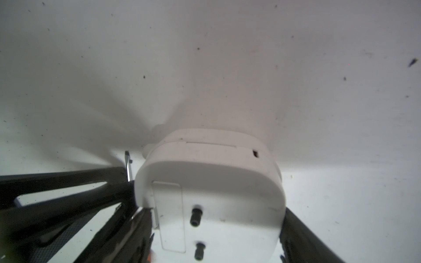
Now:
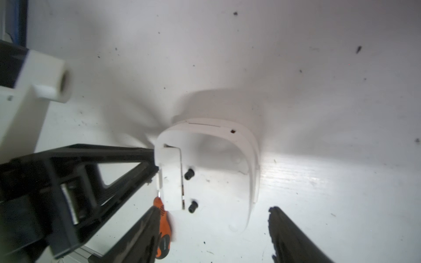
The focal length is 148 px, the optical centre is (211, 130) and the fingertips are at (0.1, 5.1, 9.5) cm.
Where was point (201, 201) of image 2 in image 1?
[210, 242]
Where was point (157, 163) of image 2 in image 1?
[140, 201]
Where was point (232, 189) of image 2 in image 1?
[257, 227]
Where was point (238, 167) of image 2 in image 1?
[269, 203]
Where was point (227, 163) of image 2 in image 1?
[253, 200]
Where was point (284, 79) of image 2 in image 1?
[323, 86]
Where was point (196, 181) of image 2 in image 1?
[205, 222]
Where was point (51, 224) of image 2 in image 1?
out of view
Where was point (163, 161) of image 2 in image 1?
[154, 204]
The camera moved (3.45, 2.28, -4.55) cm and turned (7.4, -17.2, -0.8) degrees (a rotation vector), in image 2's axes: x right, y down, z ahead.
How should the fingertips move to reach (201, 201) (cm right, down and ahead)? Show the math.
Same point in image 1: (210, 242)
Lens distortion: small
With the camera's turn undone = (210, 242) rotated by (-7.4, 17.2, 0.8) degrees = (256, 282)
Disparity in y = 282 - 201 = 81 px
Pixels from centre = 282 - 130 = 152 px
Depth = (focal length × move down - pixels from centre × move ahead) / disparity = (148 × 2.28 - 152 × (-4.55)) / 81 = (337.44 - (-691.6)) / 81 = 1029.04 / 81 = 12.7 cm
Right of the camera ≈ -0.9 cm
Down from the camera ≈ 5.7 cm
Offset = (right, down, depth) - fingertips = (-0.9, 5.7, 12.7) - (0.1, 5.1, 9.5) = (-1.0, 0.6, 3.2) cm
Would closing now pinch that exact spot? no
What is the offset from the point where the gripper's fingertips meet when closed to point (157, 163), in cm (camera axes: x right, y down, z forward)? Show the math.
Same point in image 1: (140, 201)
Lens distortion: small
With the camera's turn undone = (140, 201) rotated by (-7.4, 17.2, 0.8) degrees = (185, 217)
Disparity in y = 217 - 163 = 54 px
Pixels from centre = 217 - 130 = 87 px
Depth = (focal length × move down - pixels from centre × move ahead) / disparity = (148 × 2.28 - 87 × (-4.55)) / 54 = (337.44 - (-395.85)) / 54 = 733.29 / 54 = 13.6 cm
Right of the camera ≈ -5.0 cm
Down from the camera ≈ 2.8 cm
Offset = (right, down, depth) - fingertips = (-5.0, 2.8, 13.6) - (0.1, 5.1, 9.5) = (-5.1, -2.3, 4.1) cm
Would closing now pinch that exact spot? no
